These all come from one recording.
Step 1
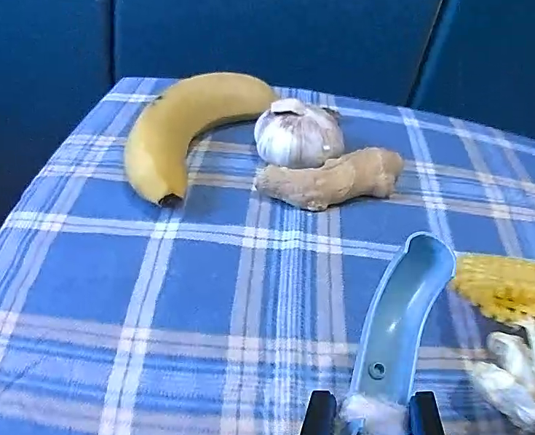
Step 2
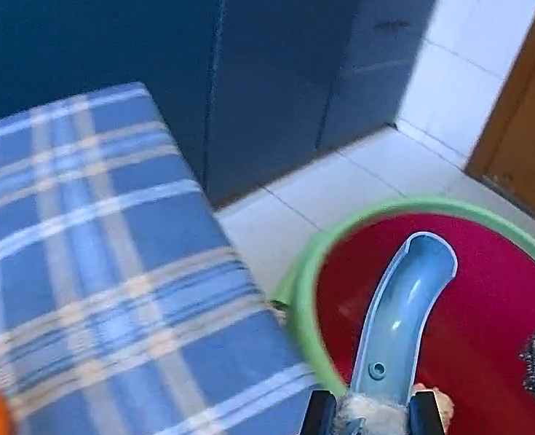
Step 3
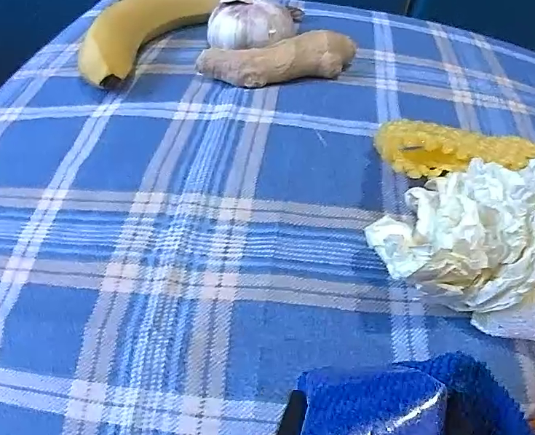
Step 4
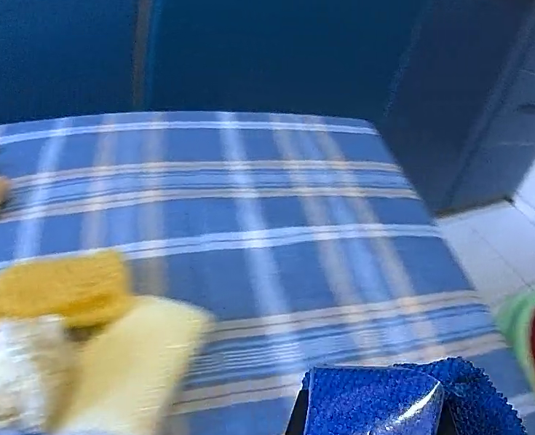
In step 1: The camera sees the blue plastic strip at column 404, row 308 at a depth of 14.2 centimeters.
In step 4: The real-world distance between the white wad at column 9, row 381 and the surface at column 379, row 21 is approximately 72.1 centimeters.
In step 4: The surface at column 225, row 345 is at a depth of 23.1 centimeters.
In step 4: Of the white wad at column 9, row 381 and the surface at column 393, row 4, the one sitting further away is the surface at column 393, row 4.
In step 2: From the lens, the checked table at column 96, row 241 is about 25.6 centimeters away.
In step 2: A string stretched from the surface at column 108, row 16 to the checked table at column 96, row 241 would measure 47.7 centimeters.
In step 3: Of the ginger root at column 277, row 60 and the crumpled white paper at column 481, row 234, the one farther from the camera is the ginger root.
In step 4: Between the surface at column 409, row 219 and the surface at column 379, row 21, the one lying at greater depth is the surface at column 379, row 21.
